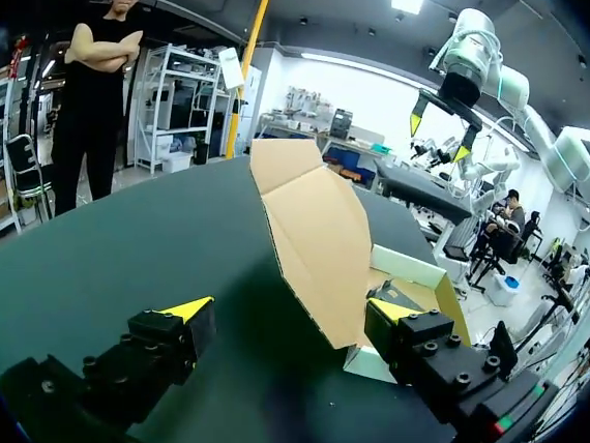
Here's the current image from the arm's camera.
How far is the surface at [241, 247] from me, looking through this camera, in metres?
0.301 m from the camera.
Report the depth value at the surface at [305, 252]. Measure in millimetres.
Maybe 141 mm.
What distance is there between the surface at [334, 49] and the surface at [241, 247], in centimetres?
Looks like 500.0 cm.
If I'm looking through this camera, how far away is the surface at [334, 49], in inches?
About 138.9 in.
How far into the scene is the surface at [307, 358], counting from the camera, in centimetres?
Around 17.1 cm.
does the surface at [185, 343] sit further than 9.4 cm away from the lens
no
